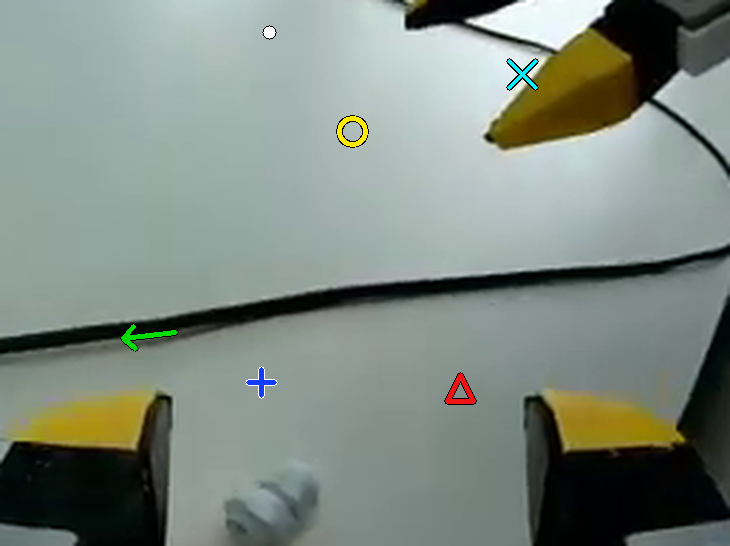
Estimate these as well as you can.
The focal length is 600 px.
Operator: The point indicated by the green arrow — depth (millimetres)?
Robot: 231mm.
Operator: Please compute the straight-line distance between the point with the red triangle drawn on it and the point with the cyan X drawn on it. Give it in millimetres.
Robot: 364mm.
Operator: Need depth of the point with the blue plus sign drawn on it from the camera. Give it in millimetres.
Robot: 237mm.
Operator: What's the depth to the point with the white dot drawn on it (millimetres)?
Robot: 458mm.
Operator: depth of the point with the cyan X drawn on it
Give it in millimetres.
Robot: 520mm.
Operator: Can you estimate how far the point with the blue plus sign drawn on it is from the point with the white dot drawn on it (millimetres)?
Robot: 329mm.
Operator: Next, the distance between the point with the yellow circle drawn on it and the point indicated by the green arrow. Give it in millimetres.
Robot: 213mm.
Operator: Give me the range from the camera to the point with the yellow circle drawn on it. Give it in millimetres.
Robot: 381mm.
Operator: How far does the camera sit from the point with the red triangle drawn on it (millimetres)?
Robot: 260mm.
